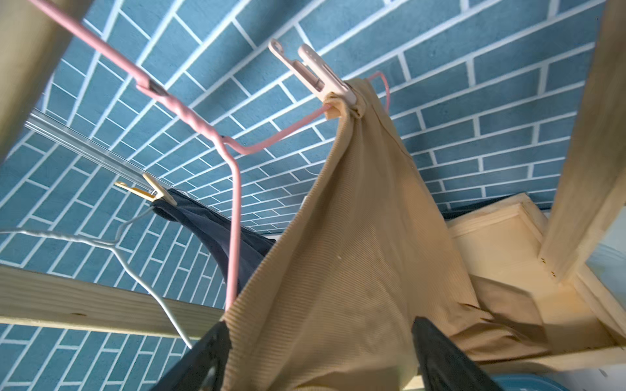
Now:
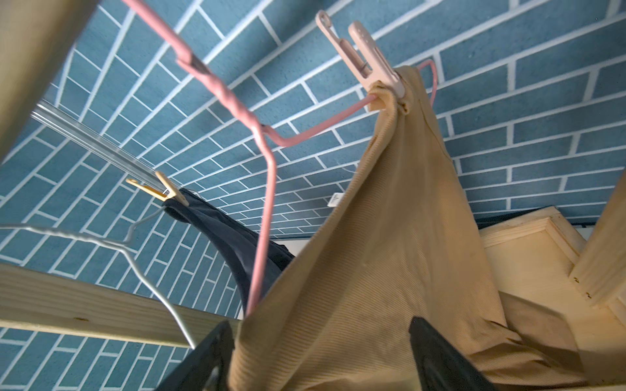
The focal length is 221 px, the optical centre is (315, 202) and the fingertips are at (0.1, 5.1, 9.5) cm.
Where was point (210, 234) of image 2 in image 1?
[198, 232]
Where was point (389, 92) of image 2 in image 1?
[341, 101]
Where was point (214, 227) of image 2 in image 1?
[203, 225]
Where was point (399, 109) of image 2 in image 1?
[353, 114]
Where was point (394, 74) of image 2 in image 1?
[344, 85]
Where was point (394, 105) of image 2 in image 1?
[346, 112]
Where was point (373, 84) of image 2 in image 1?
[327, 95]
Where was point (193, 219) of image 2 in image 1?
[182, 218]
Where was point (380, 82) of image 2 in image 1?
[333, 93]
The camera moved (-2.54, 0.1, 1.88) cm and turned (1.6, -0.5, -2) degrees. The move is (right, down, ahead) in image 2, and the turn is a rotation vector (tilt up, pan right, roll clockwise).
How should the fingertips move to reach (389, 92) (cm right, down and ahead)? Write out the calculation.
Match in image 1: (341, 101)
Lens distortion: small
Corrected for the turn = (341, 101) rotated by (-1.6, 0.5, 2) degrees = (346, 109)
Disparity in x = 346 - 389 = -43 px
Pixels from centre = 346 - 315 = 31 px
Depth = (focal length × move right - pixels from centre × move ahead) / disparity = (221 × (-2.54) - 31 × 1.88) / (-43) = (-561.34 - 58.28) / (-43) = -619.62 / (-43) = 14.4 cm
Right of the camera ≈ 4.8 cm
Down from the camera ≈ -6.7 cm
Offset = (right, down, depth) - fingertips = (4.8, -6.7, 14.4) - (0.1, 5.1, 9.5) = (4.7, -11.8, 4.9) cm
Would closing now pinch that exact spot? no
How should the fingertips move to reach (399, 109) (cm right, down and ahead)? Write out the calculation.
Match in image 1: (353, 114)
Lens distortion: small
Corrected for the turn = (353, 114) rotated by (-1.6, 0.5, 2) degrees = (357, 122)
Disparity in x = 357 - 399 = -42 px
Pixels from centre = 357 - 315 = 42 px
Depth = (focal length × move right - pixels from centre × move ahead) / disparity = (221 × (-2.54) - 42 × 1.88) / (-42) = (-561.34 - 78.96) / (-42) = -640.3 / (-42) = 15.2 cm
Right of the camera ≈ 5.8 cm
Down from the camera ≈ -6.0 cm
Offset = (right, down, depth) - fingertips = (5.8, -6.0, 15.2) - (0.1, 5.1, 9.5) = (5.7, -11.1, 5.7) cm
Would closing now pinch that exact spot? no
